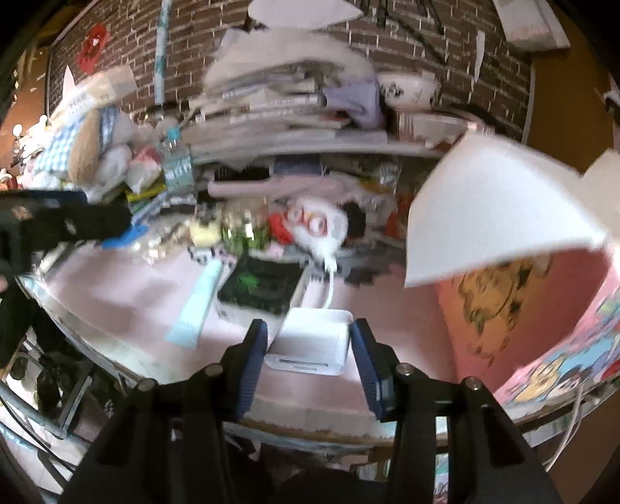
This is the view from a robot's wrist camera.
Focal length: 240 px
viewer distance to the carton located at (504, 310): 9.8 cm
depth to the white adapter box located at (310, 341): 11.6 cm
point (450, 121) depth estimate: 25.2 cm
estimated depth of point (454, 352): 13.7 cm
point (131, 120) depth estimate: 25.3 cm
